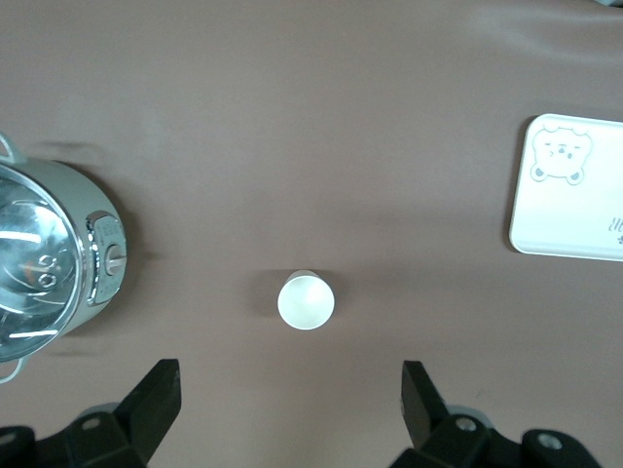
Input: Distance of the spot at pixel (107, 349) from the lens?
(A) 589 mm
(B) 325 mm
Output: (A)
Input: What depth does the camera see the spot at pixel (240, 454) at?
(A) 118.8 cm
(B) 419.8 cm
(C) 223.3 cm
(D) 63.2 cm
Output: (D)
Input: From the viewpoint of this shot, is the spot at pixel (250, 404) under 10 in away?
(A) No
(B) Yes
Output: (A)
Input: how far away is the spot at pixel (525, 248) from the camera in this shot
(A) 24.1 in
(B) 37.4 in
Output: (A)
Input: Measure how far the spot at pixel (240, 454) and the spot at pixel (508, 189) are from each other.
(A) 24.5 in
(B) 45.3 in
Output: (A)
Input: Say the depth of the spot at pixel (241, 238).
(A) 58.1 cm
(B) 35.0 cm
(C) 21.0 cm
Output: (A)
